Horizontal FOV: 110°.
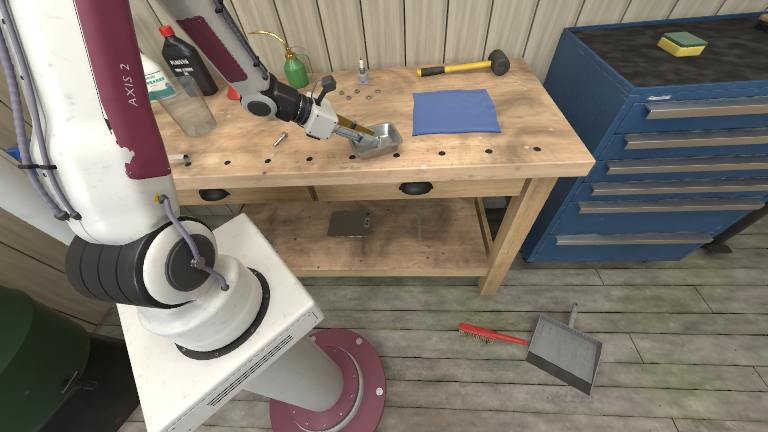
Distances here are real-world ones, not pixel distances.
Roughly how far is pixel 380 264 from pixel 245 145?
2.384 ft

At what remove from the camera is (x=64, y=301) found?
51.22 inches

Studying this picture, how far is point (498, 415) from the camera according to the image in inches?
41.49

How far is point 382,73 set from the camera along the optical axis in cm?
106.0

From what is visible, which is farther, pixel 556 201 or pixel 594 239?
pixel 594 239

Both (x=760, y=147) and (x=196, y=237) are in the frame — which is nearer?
(x=196, y=237)

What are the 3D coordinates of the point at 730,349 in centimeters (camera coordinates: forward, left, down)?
(112.7, -143.5, 55.3)

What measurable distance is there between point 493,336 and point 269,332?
1035mm

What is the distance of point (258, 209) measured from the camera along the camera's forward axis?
153.4 centimetres

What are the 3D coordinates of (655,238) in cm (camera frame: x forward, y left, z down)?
(109.4, -109.2, 9.1)

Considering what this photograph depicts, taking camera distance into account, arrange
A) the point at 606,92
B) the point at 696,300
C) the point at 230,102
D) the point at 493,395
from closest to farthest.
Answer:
the point at 606,92 → the point at 230,102 → the point at 493,395 → the point at 696,300

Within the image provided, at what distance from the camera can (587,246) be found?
1.197 meters

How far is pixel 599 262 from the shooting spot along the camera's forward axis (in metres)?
1.419

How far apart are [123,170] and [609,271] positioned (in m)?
1.824

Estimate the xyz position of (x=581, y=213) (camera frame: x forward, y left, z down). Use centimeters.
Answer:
(103.3, -75.0, -0.9)

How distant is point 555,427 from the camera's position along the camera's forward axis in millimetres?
1017

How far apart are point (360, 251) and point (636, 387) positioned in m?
1.240

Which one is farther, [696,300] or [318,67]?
[696,300]

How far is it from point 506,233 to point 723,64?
0.709 metres

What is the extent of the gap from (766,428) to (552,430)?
735 mm

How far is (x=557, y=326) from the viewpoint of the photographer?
4.052 ft

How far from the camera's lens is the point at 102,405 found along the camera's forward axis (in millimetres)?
1059

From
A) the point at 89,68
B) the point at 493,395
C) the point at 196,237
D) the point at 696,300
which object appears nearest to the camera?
the point at 89,68
